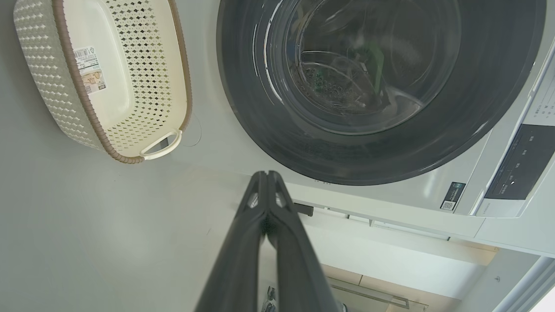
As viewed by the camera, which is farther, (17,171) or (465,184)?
(465,184)

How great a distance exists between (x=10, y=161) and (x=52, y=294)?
26.5 cm

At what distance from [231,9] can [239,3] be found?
1.8 cm

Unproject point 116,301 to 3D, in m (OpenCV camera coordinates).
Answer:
(-0.403, 0.365, 0.587)

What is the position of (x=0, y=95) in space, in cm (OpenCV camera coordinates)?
(-38.5, -8.3, 29.5)

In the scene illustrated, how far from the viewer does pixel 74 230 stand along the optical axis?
0.46 metres

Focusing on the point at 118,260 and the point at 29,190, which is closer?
the point at 29,190

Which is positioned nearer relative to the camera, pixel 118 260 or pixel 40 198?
pixel 40 198

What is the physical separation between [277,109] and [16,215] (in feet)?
1.56

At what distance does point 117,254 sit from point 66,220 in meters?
0.18

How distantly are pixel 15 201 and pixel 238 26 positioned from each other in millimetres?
461

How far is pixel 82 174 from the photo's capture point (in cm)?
45.6

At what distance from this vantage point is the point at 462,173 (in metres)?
0.46

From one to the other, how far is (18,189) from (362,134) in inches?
23.32

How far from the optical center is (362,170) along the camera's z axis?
1.512ft

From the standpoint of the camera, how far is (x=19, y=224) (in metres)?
0.36

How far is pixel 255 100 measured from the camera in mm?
468

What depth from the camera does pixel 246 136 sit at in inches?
20.39

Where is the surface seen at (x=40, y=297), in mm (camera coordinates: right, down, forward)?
(-420, 253, 398)

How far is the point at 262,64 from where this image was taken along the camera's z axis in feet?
1.52

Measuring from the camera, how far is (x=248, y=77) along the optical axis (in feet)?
1.49
